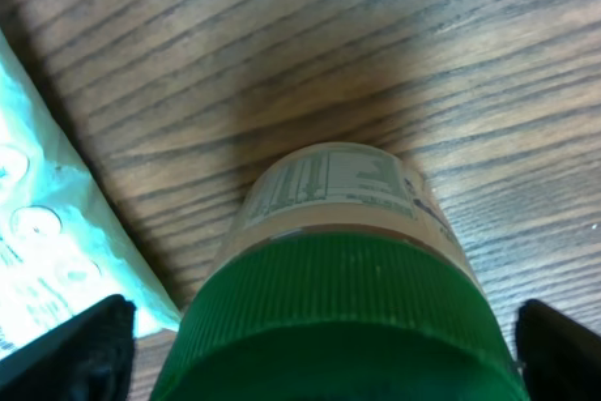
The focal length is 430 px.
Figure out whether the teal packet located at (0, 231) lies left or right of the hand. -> left
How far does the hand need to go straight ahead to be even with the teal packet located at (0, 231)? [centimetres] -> roughly 2.7 centimetres
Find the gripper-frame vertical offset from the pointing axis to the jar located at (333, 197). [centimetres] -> 2.8 centimetres up
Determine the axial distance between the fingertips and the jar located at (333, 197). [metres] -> roughly 0.006 metres
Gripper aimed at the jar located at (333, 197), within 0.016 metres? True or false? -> false
